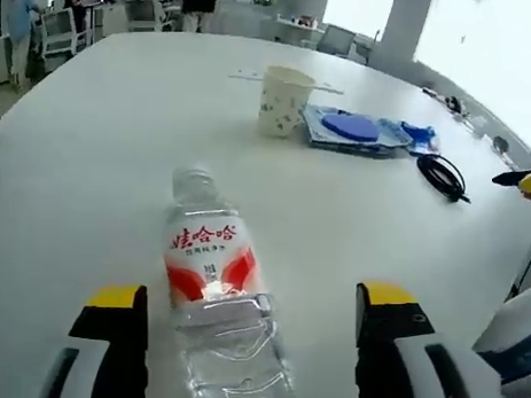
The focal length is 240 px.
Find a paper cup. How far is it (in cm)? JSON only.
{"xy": [286, 86], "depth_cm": 26.4}
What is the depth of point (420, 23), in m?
1.829
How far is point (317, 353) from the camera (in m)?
0.127
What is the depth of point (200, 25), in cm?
219.0
